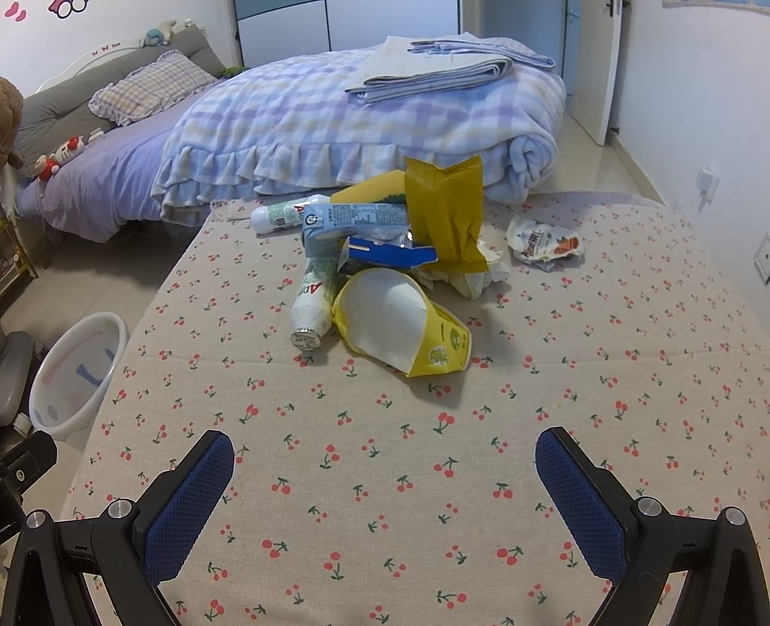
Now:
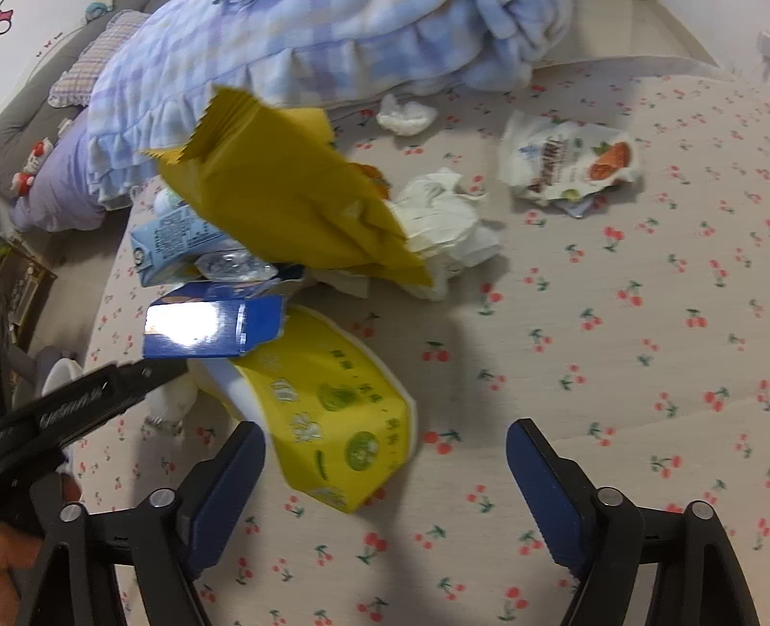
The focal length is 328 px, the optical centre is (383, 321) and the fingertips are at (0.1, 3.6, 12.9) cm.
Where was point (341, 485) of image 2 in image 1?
[448, 350]
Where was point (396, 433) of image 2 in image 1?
[465, 343]
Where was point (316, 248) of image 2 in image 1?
[444, 238]
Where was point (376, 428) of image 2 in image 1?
[460, 333]
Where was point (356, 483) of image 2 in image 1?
[452, 355]
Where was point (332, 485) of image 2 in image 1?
[445, 346]
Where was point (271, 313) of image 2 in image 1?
[427, 257]
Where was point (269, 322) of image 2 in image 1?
[427, 260]
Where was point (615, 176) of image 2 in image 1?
[569, 252]
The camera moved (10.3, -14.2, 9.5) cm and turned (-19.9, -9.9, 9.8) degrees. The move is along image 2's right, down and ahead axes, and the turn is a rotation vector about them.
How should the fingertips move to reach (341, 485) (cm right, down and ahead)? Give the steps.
In image 1: (448, 350)
Lens distortion: large, but it has little effect on this depth
Corrected for the turn = (448, 350) rotated by (19.9, 9.9, -9.8) degrees = (508, 215)
Disparity in y = 215 - 485 = -270 px
Pixels from centre = 215 - 321 = -106 px
Depth = (focal length * move down - pixels from centre * move ahead) / disparity = (328 * (-14.2) - (-106) * 9.5) / (-270) = (-4657.6 - (-1007)) / (-270) = -3650.6 / (-270) = 13.5 cm
Right of the camera ≈ -1.9 cm
Down from the camera ≈ 7.4 cm
From the fingertips = (right, down, depth) - fingertips = (-1.9, 7.4, 13.5) - (0.1, 3.6, 12.9) = (-2.0, 3.8, 0.6) cm
Would closing now pinch that exact spot? no
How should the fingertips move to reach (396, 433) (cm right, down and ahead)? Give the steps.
In image 1: (465, 343)
Lens distortion: small
Corrected for the turn = (465, 343) rotated by (19.9, 9.9, -9.8) degrees = (527, 203)
Disparity in y = 203 - 433 = -230 px
Pixels from centre = 203 - 321 = -118 px
Depth = (focal length * move down - pixels from centre * move ahead) / disparity = (328 * (-14.2) - (-118) * 9.5) / (-230) = (-4657.6 - (-1121)) / (-230) = -3536.6 / (-230) = 15.4 cm
Right of the camera = (x - centre x) * depth / focal length = (396 - 383) * 15.4 / 328 = 0.6 cm
Down from the camera = (y - centre y) * depth / focal length = (433 - 321) * 15.4 / 328 = 5.3 cm
From the fingertips = (right, down, depth) - fingertips = (0.6, 5.3, 15.4) - (0.1, 3.6, 12.9) = (0.5, 1.7, 2.5) cm
Would closing now pinch that exact spot? no
